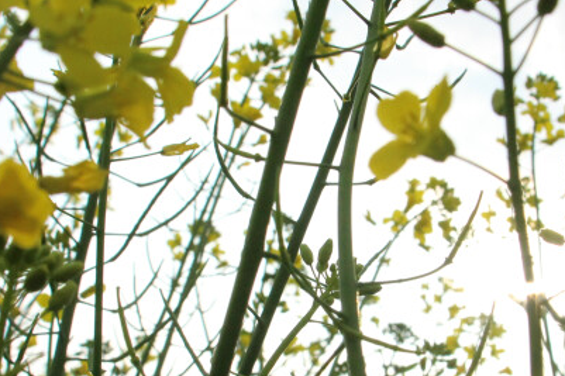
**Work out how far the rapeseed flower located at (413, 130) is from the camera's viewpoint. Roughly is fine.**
213 mm

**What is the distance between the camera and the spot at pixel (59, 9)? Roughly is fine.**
168 mm

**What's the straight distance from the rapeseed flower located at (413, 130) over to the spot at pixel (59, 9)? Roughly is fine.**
76 mm

